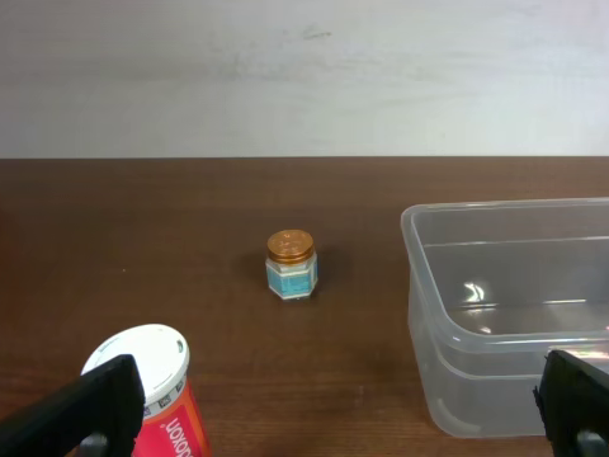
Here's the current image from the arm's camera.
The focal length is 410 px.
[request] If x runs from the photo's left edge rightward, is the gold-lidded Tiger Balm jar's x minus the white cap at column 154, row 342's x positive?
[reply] Yes
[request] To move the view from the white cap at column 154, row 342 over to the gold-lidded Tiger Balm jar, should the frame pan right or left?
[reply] Right
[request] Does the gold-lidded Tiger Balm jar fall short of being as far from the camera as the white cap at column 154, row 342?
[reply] No
